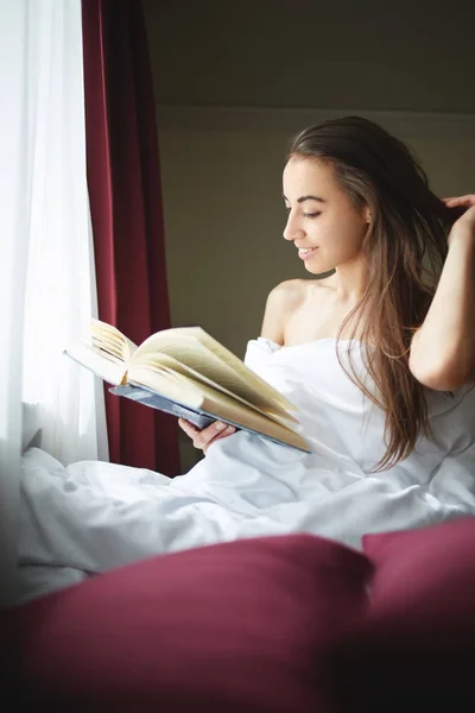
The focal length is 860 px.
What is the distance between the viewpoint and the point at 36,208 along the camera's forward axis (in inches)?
63.5

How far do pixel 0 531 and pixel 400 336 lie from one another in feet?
2.37

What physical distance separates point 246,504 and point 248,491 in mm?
36

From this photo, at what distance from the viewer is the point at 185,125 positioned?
145 inches

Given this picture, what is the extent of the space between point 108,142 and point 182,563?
1.68m

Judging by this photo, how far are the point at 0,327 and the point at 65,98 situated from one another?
0.84 metres

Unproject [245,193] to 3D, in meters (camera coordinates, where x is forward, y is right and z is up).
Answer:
(3.74, 0.03, 0.71)

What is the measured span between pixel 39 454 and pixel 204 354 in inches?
17.1

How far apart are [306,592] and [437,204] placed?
1.04 meters

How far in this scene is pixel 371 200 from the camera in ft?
4.80

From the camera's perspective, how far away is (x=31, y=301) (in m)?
1.67

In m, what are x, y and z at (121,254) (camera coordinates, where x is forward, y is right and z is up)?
(2.37, -0.32, 0.28)

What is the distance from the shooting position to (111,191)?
211 centimetres

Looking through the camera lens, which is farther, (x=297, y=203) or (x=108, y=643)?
(x=297, y=203)

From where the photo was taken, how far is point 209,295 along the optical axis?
3.76 meters

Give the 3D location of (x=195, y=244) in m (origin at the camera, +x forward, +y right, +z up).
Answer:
(3.74, -0.18, 0.49)

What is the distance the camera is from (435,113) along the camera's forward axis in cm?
378

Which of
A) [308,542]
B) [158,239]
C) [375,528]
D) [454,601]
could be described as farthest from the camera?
[158,239]

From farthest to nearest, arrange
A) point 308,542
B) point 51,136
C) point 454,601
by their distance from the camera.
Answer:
point 51,136, point 308,542, point 454,601

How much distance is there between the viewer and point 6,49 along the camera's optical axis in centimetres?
112

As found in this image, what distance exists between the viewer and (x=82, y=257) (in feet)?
6.04

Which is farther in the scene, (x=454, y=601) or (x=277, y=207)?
(x=277, y=207)
